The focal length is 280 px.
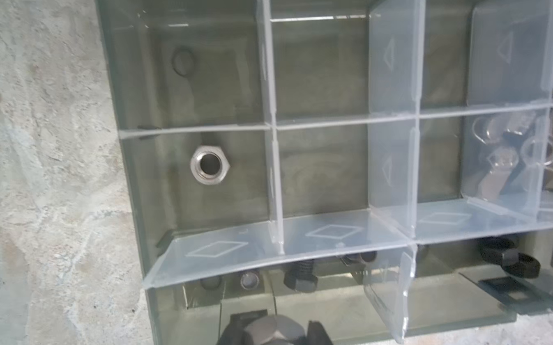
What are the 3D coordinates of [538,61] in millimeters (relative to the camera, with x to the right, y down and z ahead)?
(139, -55, 150)

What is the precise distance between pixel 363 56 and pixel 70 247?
0.768 feet

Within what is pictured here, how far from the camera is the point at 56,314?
0.637 feet

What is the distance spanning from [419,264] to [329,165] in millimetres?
109

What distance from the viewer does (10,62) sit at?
0.165 metres

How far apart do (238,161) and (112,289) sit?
126mm

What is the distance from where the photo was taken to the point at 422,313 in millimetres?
188

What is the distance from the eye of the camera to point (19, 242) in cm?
18.3

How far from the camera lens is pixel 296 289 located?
188 millimetres

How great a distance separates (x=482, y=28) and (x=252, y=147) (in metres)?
0.167

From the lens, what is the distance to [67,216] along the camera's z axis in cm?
18.4

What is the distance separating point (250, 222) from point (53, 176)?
0.132 m

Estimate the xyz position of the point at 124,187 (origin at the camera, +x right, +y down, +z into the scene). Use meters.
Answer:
(-0.103, 0.010, 0.186)

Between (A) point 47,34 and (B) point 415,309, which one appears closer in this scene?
(A) point 47,34

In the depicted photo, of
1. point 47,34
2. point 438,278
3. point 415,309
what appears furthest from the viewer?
point 438,278

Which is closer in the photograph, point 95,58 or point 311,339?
point 311,339

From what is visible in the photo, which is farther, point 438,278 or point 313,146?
point 438,278

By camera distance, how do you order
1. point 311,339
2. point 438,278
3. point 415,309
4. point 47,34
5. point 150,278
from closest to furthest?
1. point 311,339
2. point 150,278
3. point 47,34
4. point 415,309
5. point 438,278

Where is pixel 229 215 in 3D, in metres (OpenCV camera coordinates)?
(-0.034, 0.029, 0.195)

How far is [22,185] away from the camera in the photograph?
17.7cm

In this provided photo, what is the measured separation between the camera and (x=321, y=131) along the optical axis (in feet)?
0.633

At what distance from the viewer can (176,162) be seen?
18.5 centimetres

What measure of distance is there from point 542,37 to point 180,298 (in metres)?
0.263
